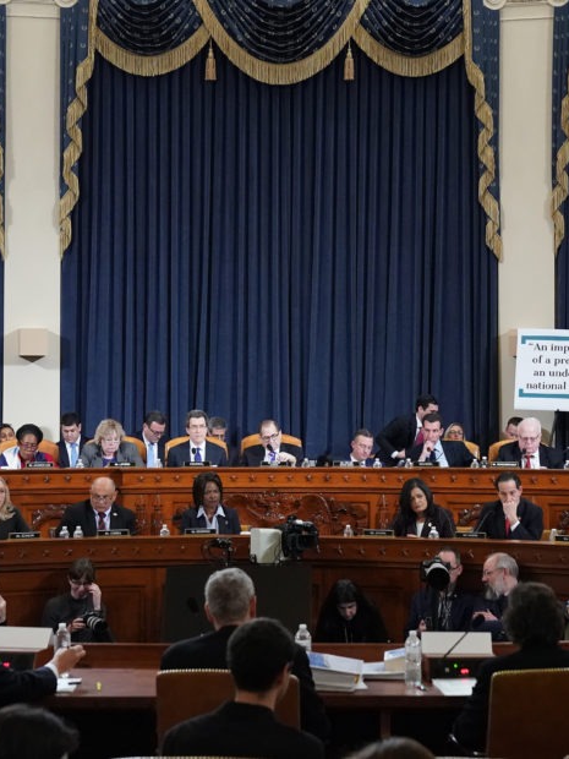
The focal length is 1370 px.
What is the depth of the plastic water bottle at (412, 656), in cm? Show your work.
Edge pixels: (413, 630), (413, 689)
Actual size ~ 23.1 cm
Size in the image = 689 - 630 = 59 px
Distance from the camera = focal length * actual size / size in the image = 1370 * 23.1 / 59 = 536.4 cm
